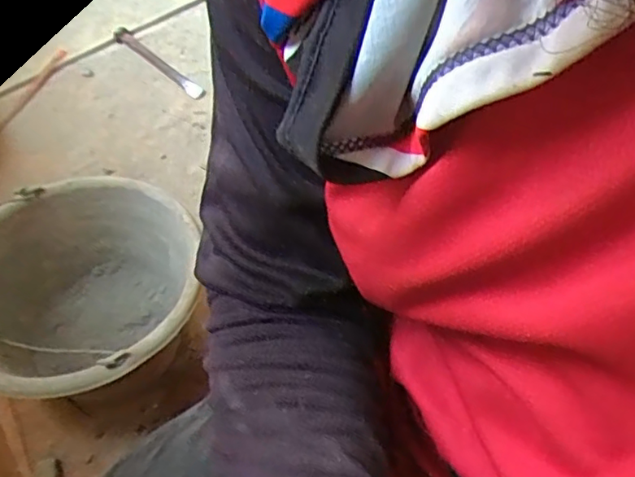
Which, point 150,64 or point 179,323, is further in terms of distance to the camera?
point 150,64

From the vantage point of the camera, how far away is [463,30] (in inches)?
6.58

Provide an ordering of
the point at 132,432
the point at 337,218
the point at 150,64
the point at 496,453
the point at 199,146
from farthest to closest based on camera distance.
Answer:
1. the point at 150,64
2. the point at 199,146
3. the point at 132,432
4. the point at 496,453
5. the point at 337,218

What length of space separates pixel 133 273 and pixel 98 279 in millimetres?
41

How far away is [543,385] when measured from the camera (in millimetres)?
256

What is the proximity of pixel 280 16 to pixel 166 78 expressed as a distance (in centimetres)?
87.6

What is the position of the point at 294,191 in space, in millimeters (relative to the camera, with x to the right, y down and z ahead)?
(-10, -22, 283)

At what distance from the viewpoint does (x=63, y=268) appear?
28.08 inches

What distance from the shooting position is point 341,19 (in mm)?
188

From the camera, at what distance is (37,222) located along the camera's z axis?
2.109 feet

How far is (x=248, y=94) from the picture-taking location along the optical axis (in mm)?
271

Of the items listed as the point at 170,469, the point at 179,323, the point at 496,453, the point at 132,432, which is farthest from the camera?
the point at 132,432

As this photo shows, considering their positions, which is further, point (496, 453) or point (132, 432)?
point (132, 432)

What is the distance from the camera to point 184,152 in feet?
3.001

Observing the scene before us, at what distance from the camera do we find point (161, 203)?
0.666 meters

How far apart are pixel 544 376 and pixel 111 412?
1.821 feet

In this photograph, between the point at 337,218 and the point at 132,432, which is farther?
the point at 132,432

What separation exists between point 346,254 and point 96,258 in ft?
1.850

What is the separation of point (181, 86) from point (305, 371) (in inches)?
31.98

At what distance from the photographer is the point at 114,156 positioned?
908 mm

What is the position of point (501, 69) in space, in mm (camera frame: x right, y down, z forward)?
(49, -45, 164)

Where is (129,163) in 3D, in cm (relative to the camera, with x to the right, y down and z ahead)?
(-28.1, -11.2, 91.8)

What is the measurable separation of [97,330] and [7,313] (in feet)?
0.307
